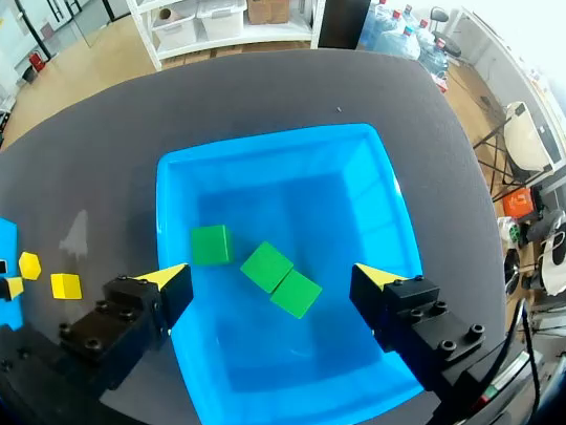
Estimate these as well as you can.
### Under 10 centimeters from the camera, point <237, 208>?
No

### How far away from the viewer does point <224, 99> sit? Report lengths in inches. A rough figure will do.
9 inches

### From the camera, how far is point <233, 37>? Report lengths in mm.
1015 millimeters

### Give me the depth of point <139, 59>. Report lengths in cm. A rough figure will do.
121 centimeters

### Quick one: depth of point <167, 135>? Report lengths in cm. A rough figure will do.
23 centimeters

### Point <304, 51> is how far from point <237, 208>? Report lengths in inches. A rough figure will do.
10 inches

